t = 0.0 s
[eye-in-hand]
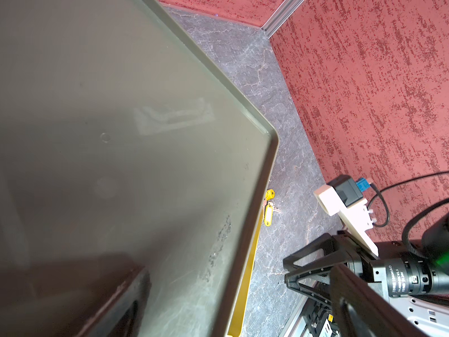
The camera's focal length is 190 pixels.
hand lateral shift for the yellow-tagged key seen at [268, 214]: 7 centimetres to the right
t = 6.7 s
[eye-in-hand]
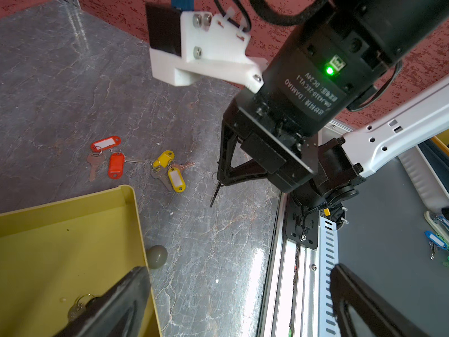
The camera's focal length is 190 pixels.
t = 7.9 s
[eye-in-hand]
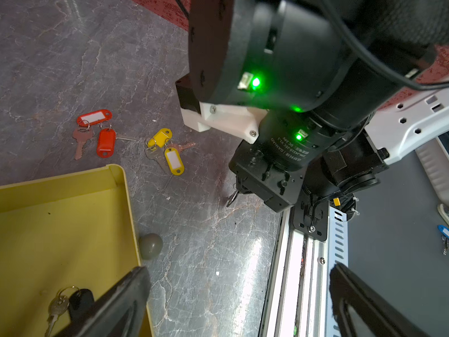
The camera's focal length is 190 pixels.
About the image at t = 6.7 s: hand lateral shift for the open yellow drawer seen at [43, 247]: 26 centimetres to the left
